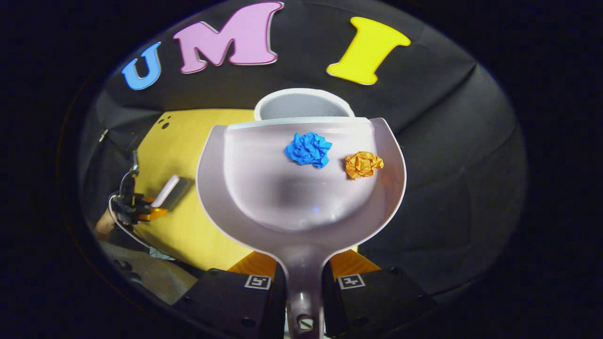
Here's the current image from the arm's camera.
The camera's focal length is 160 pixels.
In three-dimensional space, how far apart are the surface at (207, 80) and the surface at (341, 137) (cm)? 56.1 cm.
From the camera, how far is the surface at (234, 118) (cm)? 58.6 cm.
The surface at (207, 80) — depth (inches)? 14.6 in.
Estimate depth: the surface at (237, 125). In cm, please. 17.0 cm.
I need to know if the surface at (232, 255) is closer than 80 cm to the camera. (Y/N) Y.
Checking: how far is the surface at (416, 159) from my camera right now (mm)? 494 mm.
